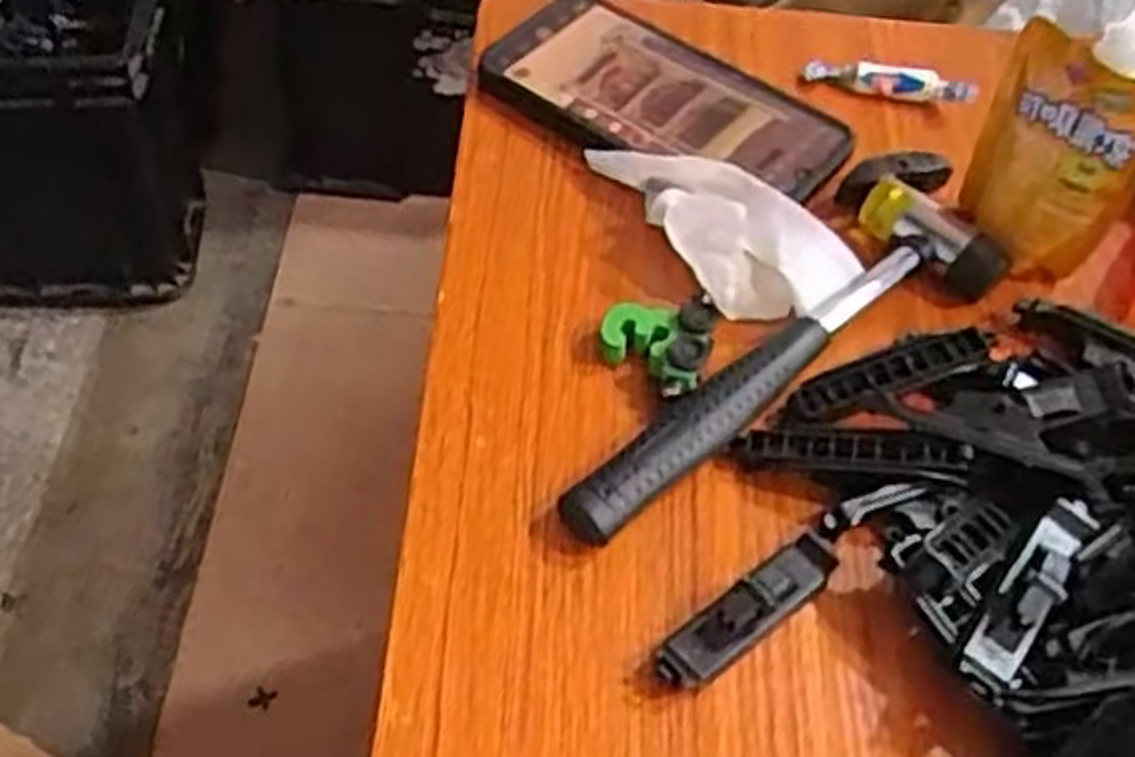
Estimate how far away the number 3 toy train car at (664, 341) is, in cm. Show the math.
Edges: (595, 346), (715, 346)
Actual size ≈ 4.5 cm
Apparent size = 715 - 595 = 120 px
Focal length ≈ 1200 px
Distance from the camera = focal length · actual size / apparent size = 1200 · 4.5 / 120 = 45.0 cm
